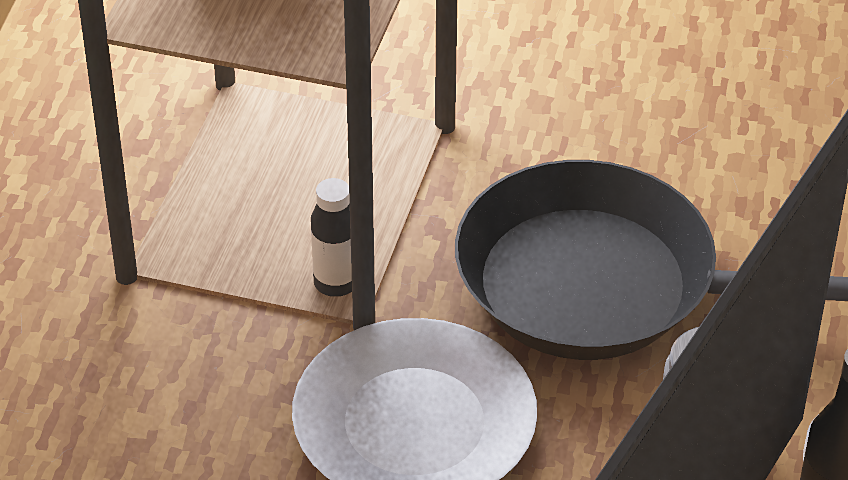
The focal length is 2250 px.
What distance separates the pan @ column 589, row 258 from the camera? 6.9 feet
Depth to the plate @ column 414, row 404, please. 6.5 feet
Distance from the plate @ column 414, row 404 to pixel column 324, row 182? 0.7 feet
